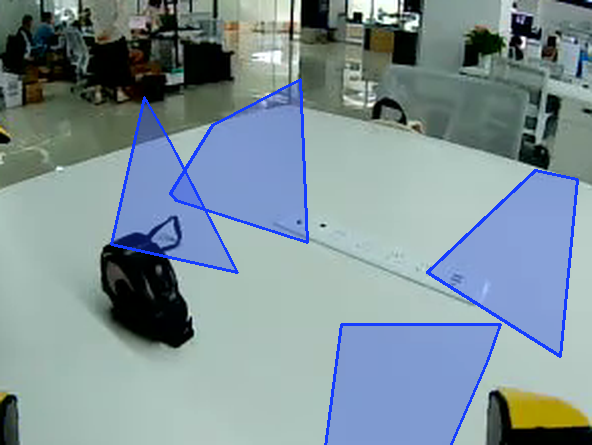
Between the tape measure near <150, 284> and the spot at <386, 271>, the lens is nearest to the tape measure near <150, 284>.
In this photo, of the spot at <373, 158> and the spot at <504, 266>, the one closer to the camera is the spot at <504, 266>.
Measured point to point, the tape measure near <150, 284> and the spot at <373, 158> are 61 cm apart.
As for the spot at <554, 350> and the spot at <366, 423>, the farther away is the spot at <554, 350>.
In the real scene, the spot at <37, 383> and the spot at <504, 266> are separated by 55 cm, point to point.
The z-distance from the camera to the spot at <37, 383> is 31 cm.
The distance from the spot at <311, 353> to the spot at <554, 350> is 26 cm.
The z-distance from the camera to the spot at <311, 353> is 38 cm.
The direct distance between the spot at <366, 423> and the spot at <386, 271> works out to 22 cm.
